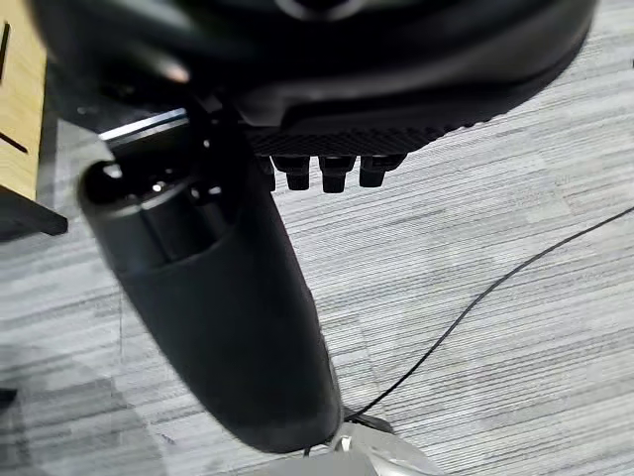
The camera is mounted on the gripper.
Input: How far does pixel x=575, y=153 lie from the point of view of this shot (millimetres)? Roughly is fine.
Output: 669mm.
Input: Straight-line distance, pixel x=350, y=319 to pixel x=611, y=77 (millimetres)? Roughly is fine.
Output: 859mm.
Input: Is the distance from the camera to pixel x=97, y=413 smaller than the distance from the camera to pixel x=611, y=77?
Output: Yes.
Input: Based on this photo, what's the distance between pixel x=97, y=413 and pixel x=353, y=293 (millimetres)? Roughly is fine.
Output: 574mm.
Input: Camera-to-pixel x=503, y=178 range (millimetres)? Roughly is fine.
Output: 672mm.
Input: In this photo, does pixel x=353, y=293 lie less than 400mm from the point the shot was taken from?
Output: No.
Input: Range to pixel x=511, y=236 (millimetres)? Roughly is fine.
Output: 632mm.
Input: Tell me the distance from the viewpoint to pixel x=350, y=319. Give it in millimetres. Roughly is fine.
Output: 618mm.
